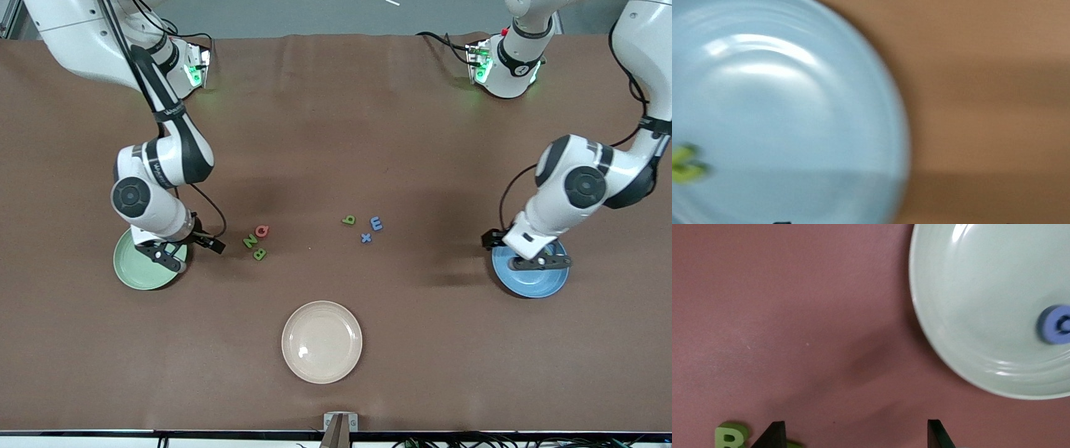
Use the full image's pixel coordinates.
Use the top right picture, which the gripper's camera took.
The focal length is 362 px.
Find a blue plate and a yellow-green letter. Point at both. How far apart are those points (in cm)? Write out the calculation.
Blue plate: at (788, 122), depth ≈ 23.7 cm
Yellow-green letter: at (683, 163), depth ≈ 24.0 cm
Difference in the image plane ≈ 7.7 cm
Depth difference = 24.0 − 23.7 = 0.3 cm
Total distance = √(difference in the image plane² + depth difference²) = √(7.7² + 0.3²) = 7.7 cm
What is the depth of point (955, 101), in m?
0.239
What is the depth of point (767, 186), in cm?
24.4
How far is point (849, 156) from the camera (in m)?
0.239
